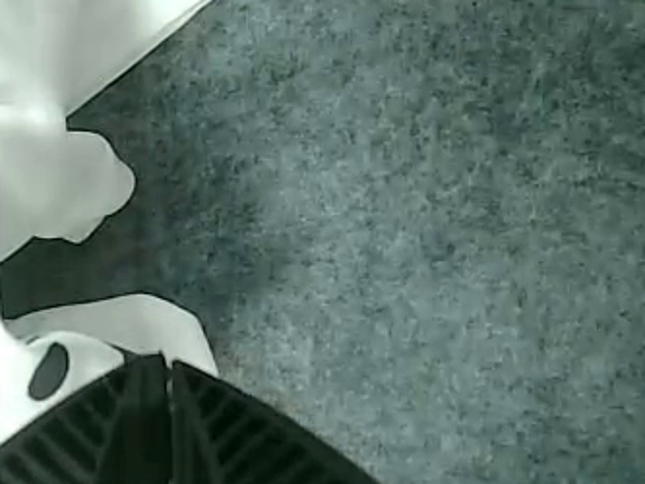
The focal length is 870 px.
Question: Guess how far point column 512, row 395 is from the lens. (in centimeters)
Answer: 24.8 cm

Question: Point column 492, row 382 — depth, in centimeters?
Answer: 24.8 cm

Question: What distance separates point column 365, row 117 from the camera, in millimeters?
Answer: 240 mm

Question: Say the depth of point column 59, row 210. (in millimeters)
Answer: 211 mm

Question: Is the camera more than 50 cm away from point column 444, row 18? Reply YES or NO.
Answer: NO

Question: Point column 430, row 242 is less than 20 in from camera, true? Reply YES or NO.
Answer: YES

